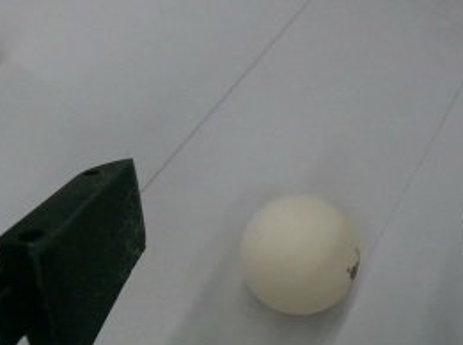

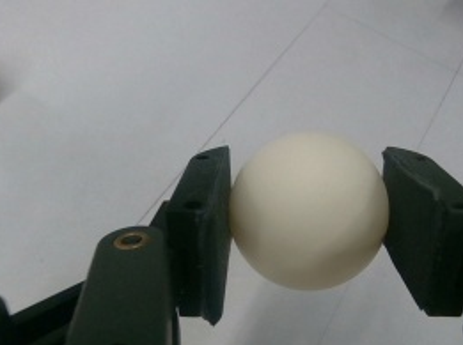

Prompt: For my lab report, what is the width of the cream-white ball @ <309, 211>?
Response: 44 mm

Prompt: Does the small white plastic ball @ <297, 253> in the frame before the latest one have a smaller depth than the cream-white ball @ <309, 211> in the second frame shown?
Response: no

